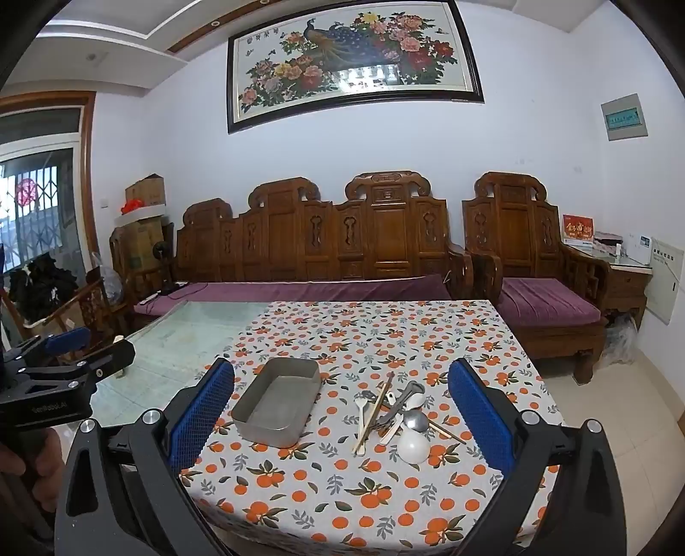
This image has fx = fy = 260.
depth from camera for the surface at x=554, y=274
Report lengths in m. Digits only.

1.27

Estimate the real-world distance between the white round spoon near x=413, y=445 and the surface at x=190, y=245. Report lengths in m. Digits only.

2.17

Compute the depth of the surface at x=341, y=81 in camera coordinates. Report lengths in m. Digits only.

1.35

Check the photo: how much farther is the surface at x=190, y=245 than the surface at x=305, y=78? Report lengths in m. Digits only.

0.55

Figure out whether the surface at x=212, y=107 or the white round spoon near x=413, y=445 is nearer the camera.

white round spoon near x=413, y=445

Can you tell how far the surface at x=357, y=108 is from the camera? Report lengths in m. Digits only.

1.41

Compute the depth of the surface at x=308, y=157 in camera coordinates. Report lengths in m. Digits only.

1.59

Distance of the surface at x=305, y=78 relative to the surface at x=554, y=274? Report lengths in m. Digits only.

2.10

